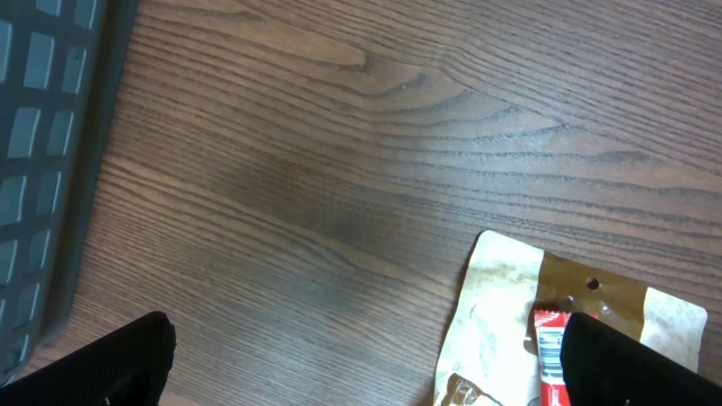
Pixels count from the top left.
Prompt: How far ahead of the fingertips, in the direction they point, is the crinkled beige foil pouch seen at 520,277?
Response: 129 mm

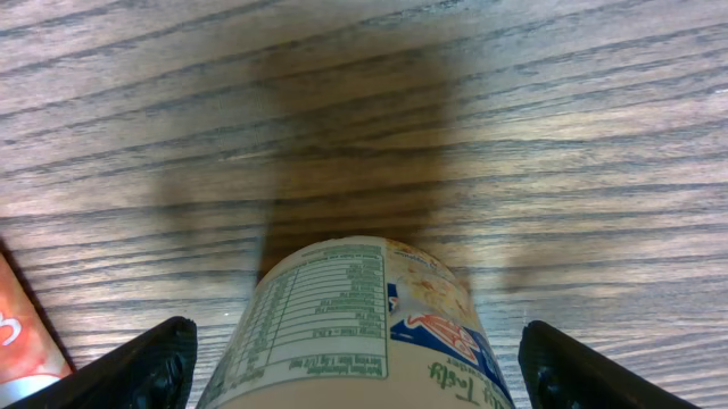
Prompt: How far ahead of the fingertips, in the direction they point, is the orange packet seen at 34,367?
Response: 7 mm

